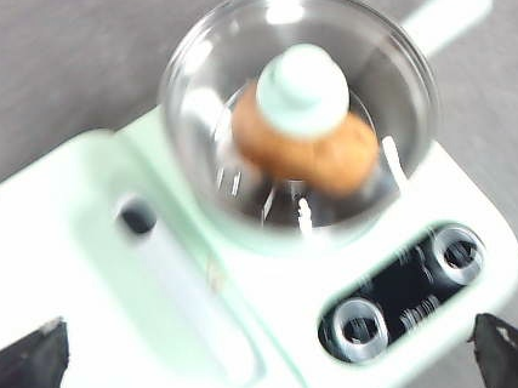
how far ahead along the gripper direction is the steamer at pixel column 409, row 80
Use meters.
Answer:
The along-axis distance from the fingertips to the steamer at pixel column 409, row 80 works out to 0.212 meters.
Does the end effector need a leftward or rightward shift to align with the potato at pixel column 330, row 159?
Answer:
Relative to the gripper, the potato at pixel column 330, row 159 is on the right.
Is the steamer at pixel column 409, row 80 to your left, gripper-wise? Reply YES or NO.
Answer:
NO
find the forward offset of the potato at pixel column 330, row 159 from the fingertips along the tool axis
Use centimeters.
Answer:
The approach-axis offset between the TCP and the potato at pixel column 330, row 159 is 20.0 centimeters.
